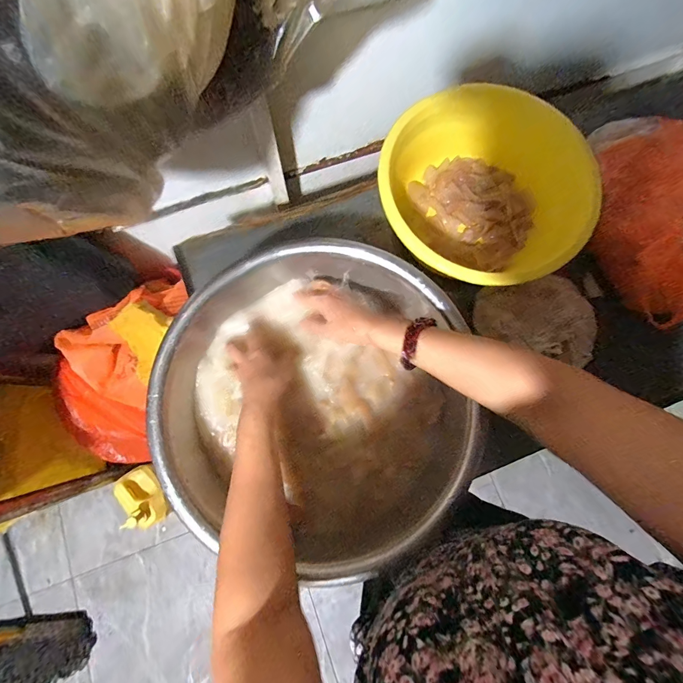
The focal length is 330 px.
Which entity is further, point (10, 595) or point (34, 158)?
point (10, 595)

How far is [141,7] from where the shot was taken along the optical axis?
0.687 feet

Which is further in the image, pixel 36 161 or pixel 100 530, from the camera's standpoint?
pixel 100 530

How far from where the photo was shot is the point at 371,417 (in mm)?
499

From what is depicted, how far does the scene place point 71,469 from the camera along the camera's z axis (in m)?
1.066

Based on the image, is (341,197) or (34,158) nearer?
(34,158)

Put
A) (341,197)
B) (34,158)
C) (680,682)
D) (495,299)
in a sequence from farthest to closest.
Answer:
1. (341,197)
2. (495,299)
3. (34,158)
4. (680,682)

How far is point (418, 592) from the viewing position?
11.54 inches

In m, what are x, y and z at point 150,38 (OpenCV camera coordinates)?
(-0.130, -0.206, 0.224)

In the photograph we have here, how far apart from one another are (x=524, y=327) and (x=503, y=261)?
0.132 metres

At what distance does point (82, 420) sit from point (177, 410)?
633 millimetres

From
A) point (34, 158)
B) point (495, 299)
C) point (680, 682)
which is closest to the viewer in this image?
point (680, 682)

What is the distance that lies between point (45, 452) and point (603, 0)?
2365mm

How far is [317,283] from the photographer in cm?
52.2

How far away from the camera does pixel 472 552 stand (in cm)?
30.4

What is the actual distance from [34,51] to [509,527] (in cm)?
47.6

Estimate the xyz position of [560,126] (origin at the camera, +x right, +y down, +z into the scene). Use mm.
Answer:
(363, -356, 544)

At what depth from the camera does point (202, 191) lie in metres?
0.753

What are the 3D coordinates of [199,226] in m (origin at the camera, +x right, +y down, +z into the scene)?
(-0.399, -0.323, 0.926)

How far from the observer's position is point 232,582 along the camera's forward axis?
307 mm

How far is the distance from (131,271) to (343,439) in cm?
73.5

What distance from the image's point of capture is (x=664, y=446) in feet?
0.836

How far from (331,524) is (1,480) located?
1.016 m
